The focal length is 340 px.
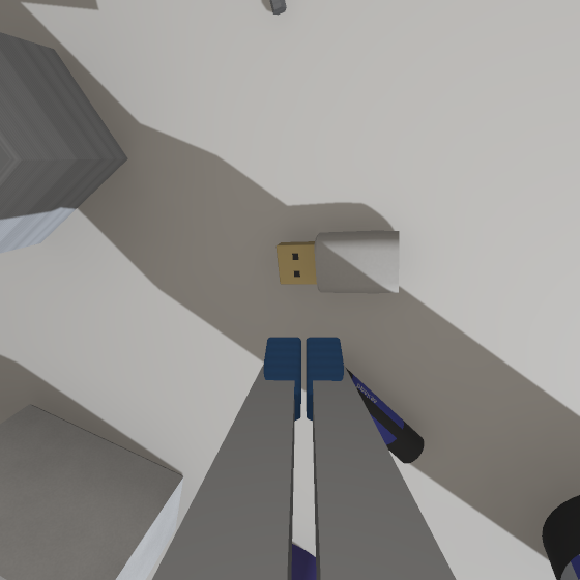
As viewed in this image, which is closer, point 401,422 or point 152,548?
point 401,422

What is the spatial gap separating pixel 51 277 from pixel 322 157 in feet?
0.40

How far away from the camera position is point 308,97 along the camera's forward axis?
0.296 feet

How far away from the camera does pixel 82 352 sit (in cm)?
15.1

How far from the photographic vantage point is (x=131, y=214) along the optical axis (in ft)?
0.39

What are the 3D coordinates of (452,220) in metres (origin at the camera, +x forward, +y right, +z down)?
(0.091, 0.043, -0.019)

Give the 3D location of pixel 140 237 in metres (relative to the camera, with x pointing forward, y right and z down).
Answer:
(0.121, -0.053, -0.019)

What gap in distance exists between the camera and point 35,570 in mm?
119

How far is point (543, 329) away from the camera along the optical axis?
0.09m

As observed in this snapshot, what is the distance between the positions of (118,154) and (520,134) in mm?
111

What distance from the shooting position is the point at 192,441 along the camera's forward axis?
0.498 ft

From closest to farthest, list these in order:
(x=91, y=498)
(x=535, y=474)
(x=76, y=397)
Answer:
(x=535, y=474) < (x=91, y=498) < (x=76, y=397)

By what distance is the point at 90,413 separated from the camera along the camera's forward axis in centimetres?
16.5

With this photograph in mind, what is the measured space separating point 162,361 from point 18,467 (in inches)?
3.16

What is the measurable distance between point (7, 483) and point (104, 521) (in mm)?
44

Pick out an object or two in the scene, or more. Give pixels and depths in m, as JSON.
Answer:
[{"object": "block", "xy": [79, 503], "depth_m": 0.140}, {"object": "plug", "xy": [343, 262], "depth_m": 0.093}, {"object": "battery", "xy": [390, 426], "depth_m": 0.109}]

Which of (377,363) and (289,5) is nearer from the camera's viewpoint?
(289,5)

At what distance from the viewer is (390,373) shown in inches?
4.42
